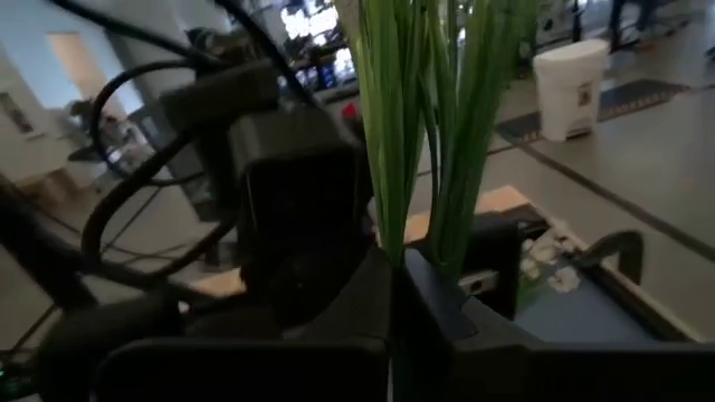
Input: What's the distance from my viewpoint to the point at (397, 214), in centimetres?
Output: That's 10.1 cm.
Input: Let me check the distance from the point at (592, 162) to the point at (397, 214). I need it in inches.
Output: roughly 105.1 in
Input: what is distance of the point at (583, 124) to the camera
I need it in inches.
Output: Maybe 102.4 in.
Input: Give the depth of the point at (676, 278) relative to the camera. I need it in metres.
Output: 1.437 m, roughly.
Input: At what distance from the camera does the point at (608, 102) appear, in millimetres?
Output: The point at (608, 102) sits about 2943 mm away.
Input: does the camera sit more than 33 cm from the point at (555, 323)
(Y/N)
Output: Y
